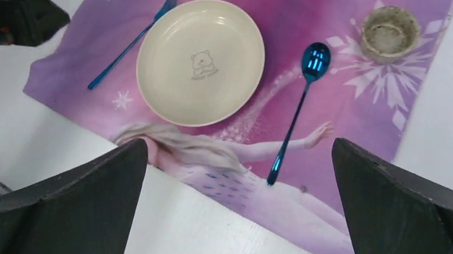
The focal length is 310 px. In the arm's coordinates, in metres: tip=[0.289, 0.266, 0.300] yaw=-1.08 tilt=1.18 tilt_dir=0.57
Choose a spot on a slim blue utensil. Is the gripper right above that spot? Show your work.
Slim blue utensil: at (170, 3)
Going straight down, the gripper lands at: (280, 180)
Error right in the picture ≈ -0.175 m
Error up in the picture ≈ 0.291 m
Picture right, in the arm's axes = (cos(yaw), sin(yaw)) = (cos(-1.08), sin(-1.08)) = (0.471, -0.882)
Picture up, in the arm's axes = (-sin(yaw), cos(yaw)) = (0.882, 0.471)
Move = error right · picture right + error up · picture up = -0.175 · (0.471, -0.882) + 0.291 · (0.882, 0.471) = (0.174, 0.291) m
Goal = tip + move = (0.289, 0.266) + (0.174, 0.291) = (0.463, 0.557) m
Distance to move = √(0.174² + 0.291²) = 0.339 m
Lined up (within 0.02 m)? 0.339 ≥ 0.02, so no
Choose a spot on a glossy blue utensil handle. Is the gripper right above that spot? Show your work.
Glossy blue utensil handle: at (274, 173)
Going straight down, the gripper lands at: (280, 180)
Error right in the picture ≈ -0.009 m
Error up in the picture ≈ 0.009 m
Picture right, in the arm's axes = (cos(yaw), sin(yaw)) = (cos(-1.08), sin(-1.08)) = (0.471, -0.882)
Picture up, in the arm's axes = (-sin(yaw), cos(yaw)) = (0.882, 0.471)
Move = error right · picture right + error up · picture up = -0.009 · (0.471, -0.882) + 0.009 · (0.882, 0.471) = (0.004, 0.012) m
Goal = tip + move = (0.289, 0.266) + (0.004, 0.012) = (0.293, 0.278) m
Distance to move = √(0.004² + 0.012²) = 0.013 m
Lined up (within 0.02 m)? 0.013 < 0.02, so yes
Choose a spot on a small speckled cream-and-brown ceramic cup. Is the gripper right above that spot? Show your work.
Small speckled cream-and-brown ceramic cup: at (390, 29)
Going straight down, the gripper lands at: (280, 180)
Error right in the picture ≈ 0.162 m
Error up in the picture ≈ 0.204 m
Picture right, in the arm's axes = (cos(yaw), sin(yaw)) = (cos(-1.08), sin(-1.08)) = (0.471, -0.882)
Picture up, in the arm's axes = (-sin(yaw), cos(yaw)) = (0.882, 0.471)
Move = error right · picture right + error up · picture up = 0.162 · (0.471, -0.882) + 0.204 · (0.882, 0.471) = (0.256, -0.047) m
Goal = tip + move = (0.289, 0.266) + (0.256, -0.047) = (0.545, 0.219) m
Distance to move = √(0.256² + (-0.047)²) = 0.260 m
Lined up (within 0.02 m)? 0.260 ≥ 0.02, so no
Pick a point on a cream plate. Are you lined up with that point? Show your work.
Cream plate: at (201, 57)
Going straight down, the gripper lands at: (280, 180)
Error right in the picture ≈ -0.114 m
Error up in the picture ≈ 0.187 m
Picture right, in the arm's axes = (cos(yaw), sin(yaw)) = (cos(-1.08), sin(-1.08)) = (0.471, -0.882)
Picture up, in the arm's axes = (-sin(yaw), cos(yaw)) = (0.882, 0.471)
Move = error right · picture right + error up · picture up = -0.114 · (0.471, -0.882) + 0.187 · (0.882, 0.471) = (0.111, 0.189) m
Goal = tip + move = (0.289, 0.266) + (0.111, 0.189) = (0.400, 0.455) m
Distance to move = √(0.111² + 0.189²) = 0.219 m
Lined up (within 0.02 m)? 0.219 ≥ 0.02, so no
